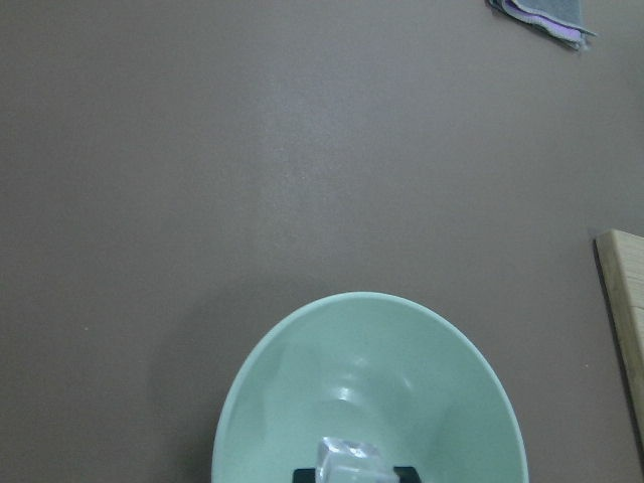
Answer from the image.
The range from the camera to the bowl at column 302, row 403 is 9 inches.
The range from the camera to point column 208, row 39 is 12 inches.
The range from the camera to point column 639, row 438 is 12 inches.
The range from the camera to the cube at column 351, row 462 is 6 inches.
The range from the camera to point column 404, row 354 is 9 inches.
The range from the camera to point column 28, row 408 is 7 inches.
